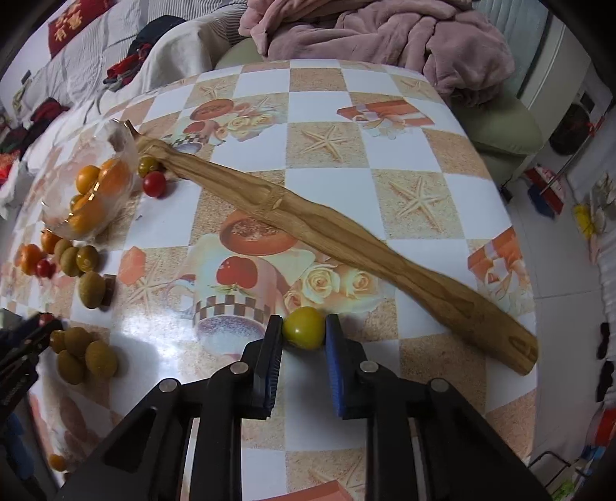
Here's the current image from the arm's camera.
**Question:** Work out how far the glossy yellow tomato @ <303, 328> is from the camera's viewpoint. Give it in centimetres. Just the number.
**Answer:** 11.0

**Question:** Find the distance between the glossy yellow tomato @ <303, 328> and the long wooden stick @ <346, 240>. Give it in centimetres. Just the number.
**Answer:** 5.7

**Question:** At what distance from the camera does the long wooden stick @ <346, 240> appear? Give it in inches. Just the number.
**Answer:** 5.3

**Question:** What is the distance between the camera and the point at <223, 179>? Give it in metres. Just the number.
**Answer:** 0.160

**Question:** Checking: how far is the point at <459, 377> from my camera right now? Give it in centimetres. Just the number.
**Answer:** 11.1

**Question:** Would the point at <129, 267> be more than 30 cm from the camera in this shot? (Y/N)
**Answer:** N

